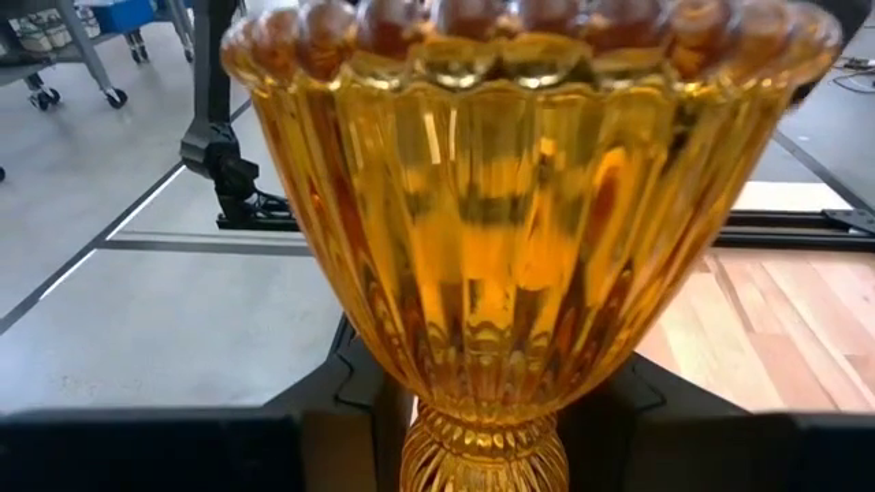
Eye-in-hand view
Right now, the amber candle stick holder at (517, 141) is 6.4 centimetres from the gripper tips.
